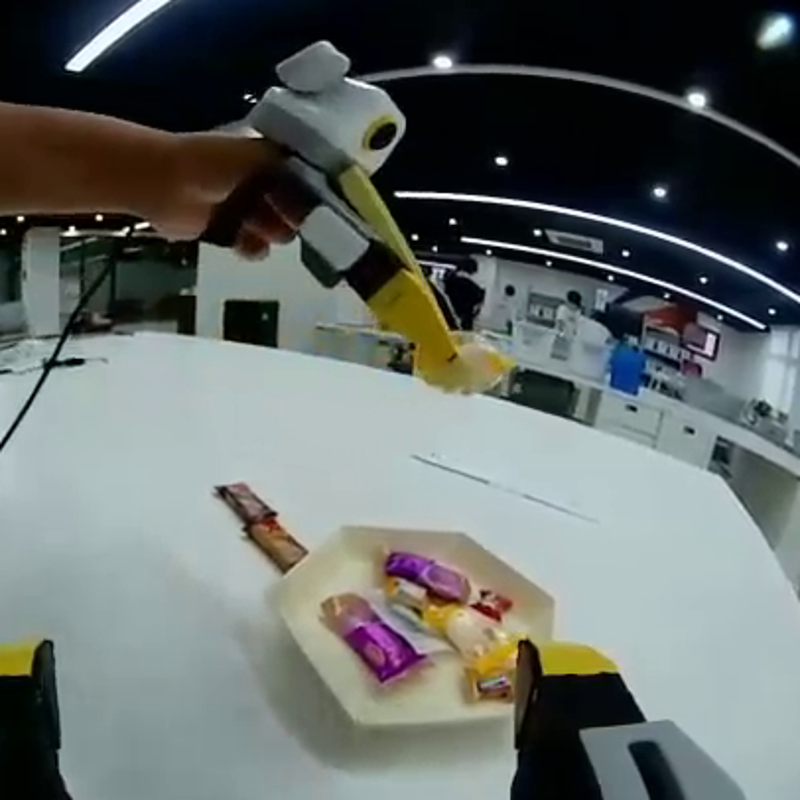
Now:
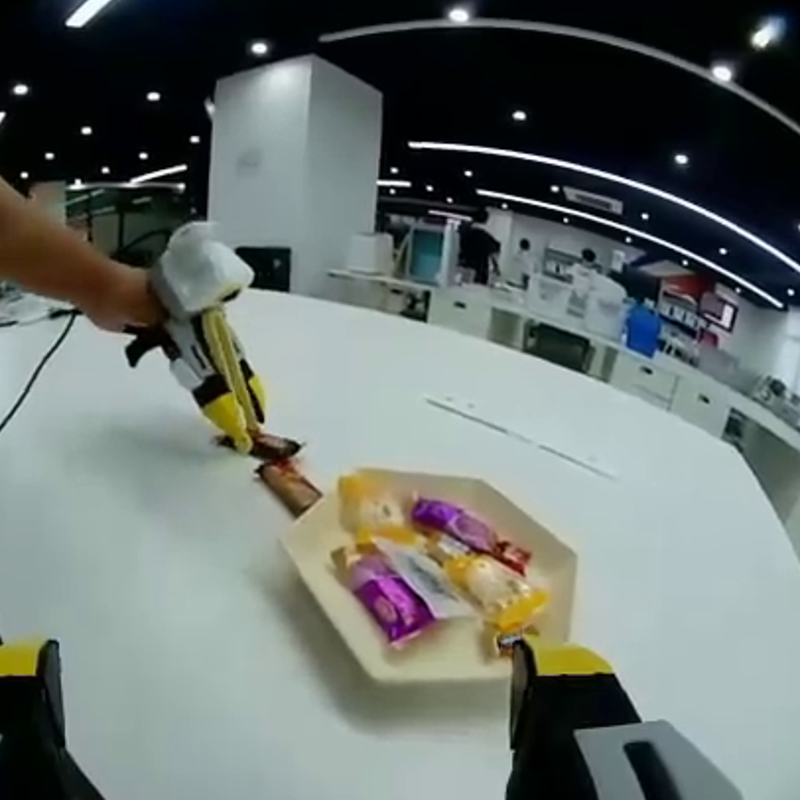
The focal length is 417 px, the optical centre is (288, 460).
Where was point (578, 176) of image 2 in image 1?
[559, 218]
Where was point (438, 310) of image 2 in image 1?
[423, 362]
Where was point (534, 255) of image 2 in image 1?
[519, 300]
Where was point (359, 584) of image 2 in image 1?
[349, 630]
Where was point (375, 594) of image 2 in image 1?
[364, 639]
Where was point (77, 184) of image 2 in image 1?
[71, 230]
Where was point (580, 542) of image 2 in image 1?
[558, 589]
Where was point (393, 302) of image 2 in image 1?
[380, 354]
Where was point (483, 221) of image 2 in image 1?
[468, 269]
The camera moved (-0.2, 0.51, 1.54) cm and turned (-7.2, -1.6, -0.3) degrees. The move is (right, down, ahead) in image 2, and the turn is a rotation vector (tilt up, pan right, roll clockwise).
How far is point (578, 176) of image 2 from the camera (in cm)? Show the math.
Same point in image 1: (559, 218)
Lens distortion: too large to triangulate
Depth by eye: about 345.0 cm
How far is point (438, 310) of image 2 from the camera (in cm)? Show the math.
Same point in image 1: (423, 362)
Lens distortion: too large to triangulate
Depth by eye: about 227.2 cm
